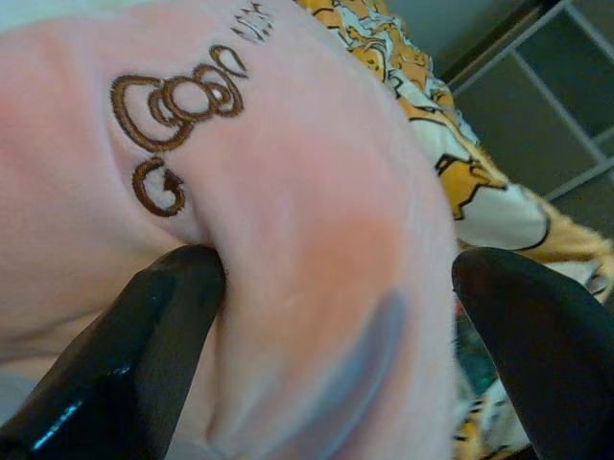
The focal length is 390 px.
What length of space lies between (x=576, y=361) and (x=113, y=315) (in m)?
0.08

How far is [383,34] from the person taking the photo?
81.5 centimetres

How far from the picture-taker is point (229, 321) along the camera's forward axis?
0.10m

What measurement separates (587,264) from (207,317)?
1.992 ft

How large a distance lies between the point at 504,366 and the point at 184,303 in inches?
2.72

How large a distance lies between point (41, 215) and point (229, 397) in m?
0.06

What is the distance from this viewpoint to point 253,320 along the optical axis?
0.10m

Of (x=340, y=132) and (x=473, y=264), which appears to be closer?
(x=473, y=264)

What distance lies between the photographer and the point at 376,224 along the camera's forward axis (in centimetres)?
13.0

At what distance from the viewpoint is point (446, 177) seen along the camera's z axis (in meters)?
0.55

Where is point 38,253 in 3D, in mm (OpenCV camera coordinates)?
(-61, 5, 87)

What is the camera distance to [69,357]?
6.1cm

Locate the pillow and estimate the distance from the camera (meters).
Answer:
[288, 191], 0.115 meters

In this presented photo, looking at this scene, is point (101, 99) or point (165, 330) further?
point (101, 99)

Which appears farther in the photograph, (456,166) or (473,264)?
(456,166)

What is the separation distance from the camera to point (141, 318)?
0.07 meters

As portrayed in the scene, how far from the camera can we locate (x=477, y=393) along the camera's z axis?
16.86 inches

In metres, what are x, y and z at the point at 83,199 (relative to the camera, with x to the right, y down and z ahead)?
(-0.051, -0.007, 0.088)
